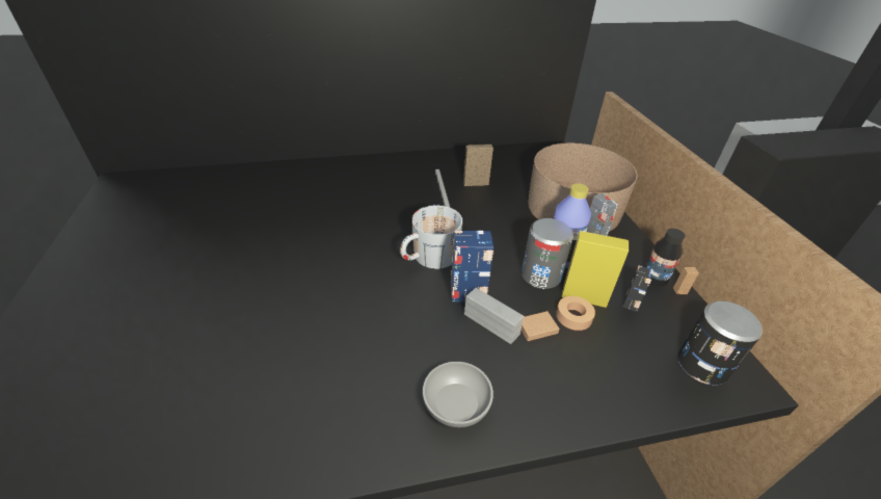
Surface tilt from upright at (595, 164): 1 degree
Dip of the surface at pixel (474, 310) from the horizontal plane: 90 degrees
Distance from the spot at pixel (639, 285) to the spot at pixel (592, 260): 4 inches
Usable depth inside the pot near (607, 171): 4 inches
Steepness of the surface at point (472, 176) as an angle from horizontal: 90 degrees
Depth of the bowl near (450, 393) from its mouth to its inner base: 1 inch
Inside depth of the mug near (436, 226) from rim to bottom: 3 inches
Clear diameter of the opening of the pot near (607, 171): 8 inches
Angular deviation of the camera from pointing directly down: 50 degrees
